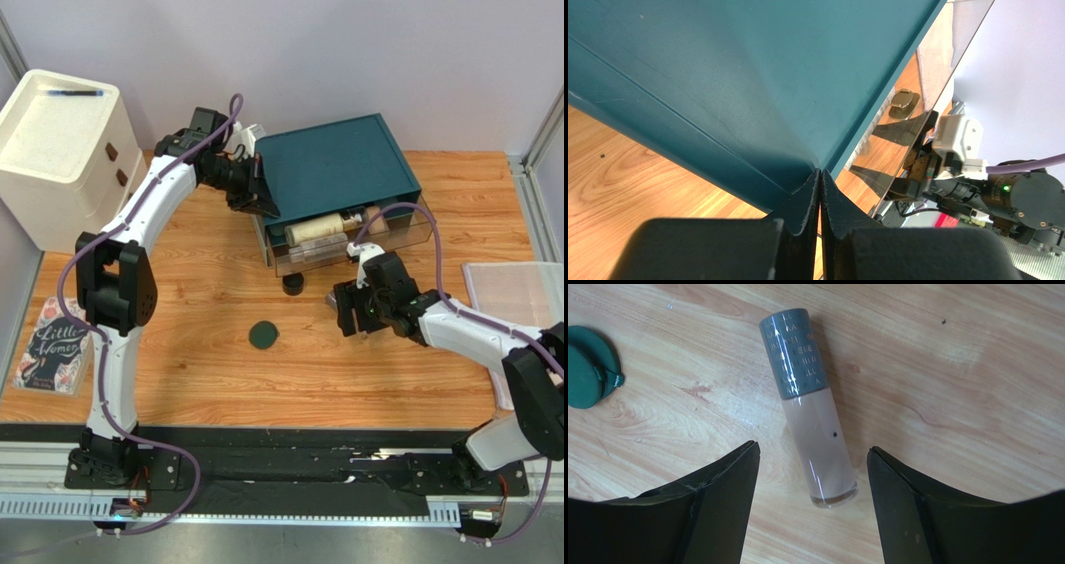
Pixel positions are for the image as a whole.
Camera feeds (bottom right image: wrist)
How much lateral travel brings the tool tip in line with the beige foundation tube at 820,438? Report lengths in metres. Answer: right by 0.005
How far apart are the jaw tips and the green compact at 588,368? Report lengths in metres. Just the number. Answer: 0.166
